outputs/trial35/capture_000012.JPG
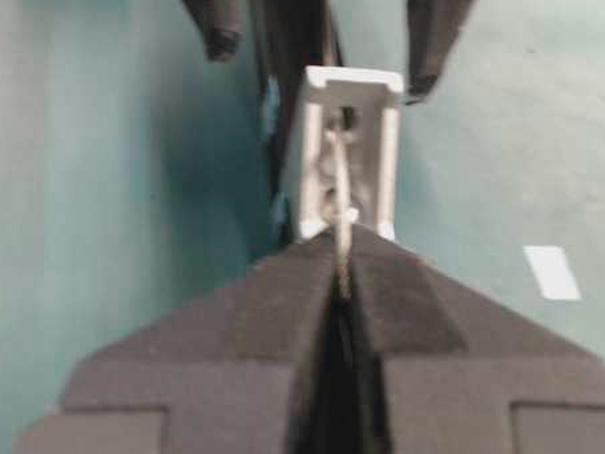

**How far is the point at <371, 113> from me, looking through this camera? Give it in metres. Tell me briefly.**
0.174 m from the camera.

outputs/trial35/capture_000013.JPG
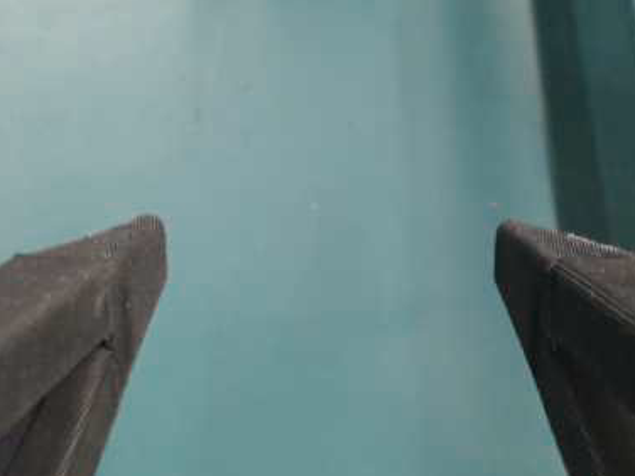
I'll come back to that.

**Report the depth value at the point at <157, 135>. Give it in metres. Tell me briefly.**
About 0.304 m from the camera.

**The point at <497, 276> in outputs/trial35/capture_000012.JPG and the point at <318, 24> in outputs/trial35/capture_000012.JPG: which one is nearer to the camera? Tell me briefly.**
The point at <497, 276> in outputs/trial35/capture_000012.JPG is nearer the lens.

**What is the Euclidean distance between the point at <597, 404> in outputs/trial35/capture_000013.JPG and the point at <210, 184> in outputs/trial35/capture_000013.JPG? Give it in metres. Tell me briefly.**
0.177 m

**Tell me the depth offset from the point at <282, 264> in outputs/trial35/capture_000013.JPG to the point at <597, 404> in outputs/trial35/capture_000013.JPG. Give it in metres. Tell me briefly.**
-0.150 m.

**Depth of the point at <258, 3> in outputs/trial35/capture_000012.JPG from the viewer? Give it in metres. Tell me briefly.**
The depth is 0.235 m.

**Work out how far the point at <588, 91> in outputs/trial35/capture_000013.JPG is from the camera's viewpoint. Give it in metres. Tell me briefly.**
Maybe 0.317 m.

